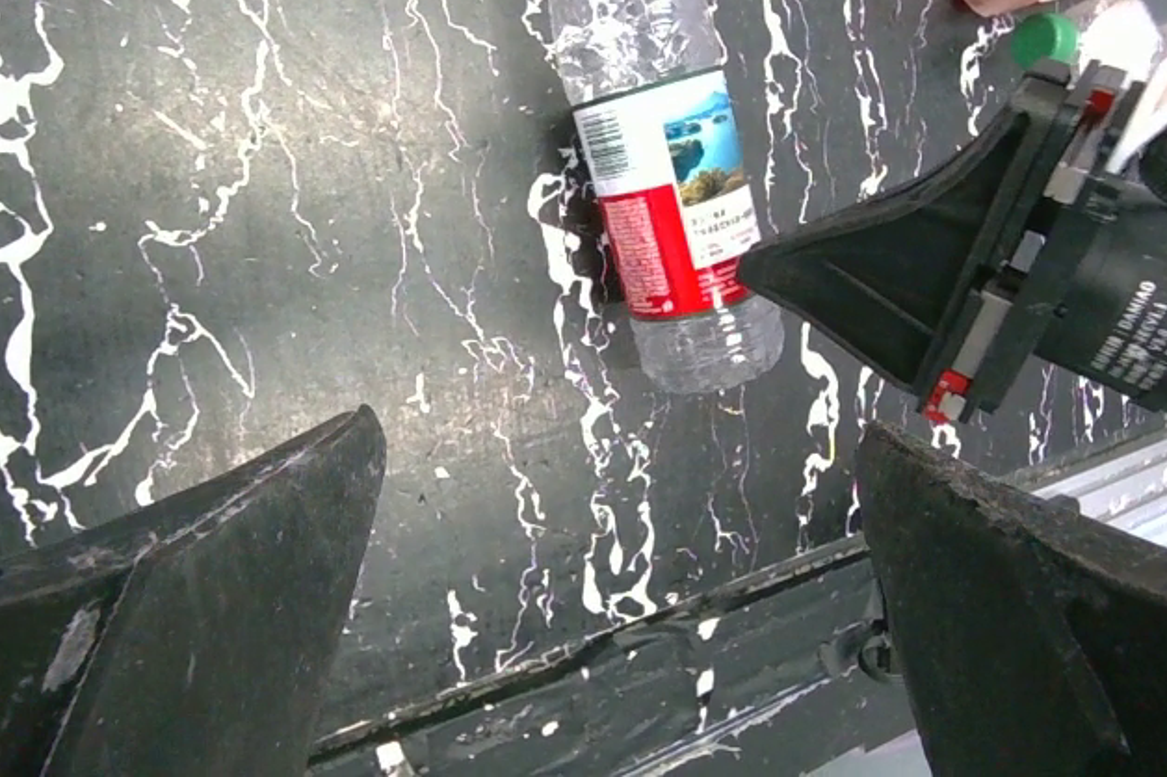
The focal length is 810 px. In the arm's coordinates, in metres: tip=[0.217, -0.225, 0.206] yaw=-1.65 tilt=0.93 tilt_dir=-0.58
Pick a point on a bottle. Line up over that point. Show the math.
Bottle: at (636, 43)
Going straight down, the gripper lands at: (358, 348)
Gap right in the picture ≈ 0.114 m
Gap up in the picture ≈ 0.125 m
Picture right, in the arm's axes = (cos(yaw), sin(yaw)) = (cos(-1.65), sin(-1.65)) = (-0.079, -0.997)
Picture up, in the arm's axes = (-sin(yaw), cos(yaw)) = (0.997, -0.079)
Move = gap right · picture right + gap up · picture up = 0.114 · (-0.079, -0.997) + 0.125 · (0.997, -0.079) = (0.116, -0.124) m
New position = tip + move = (0.217, -0.225) + (0.116, -0.124) = (0.333, -0.349) m
Length of the move = √(0.116² + (-0.124)²) = 0.170 m
Lined up to begin with (within 0.02 m)? 0.170 ≥ 0.02, so no
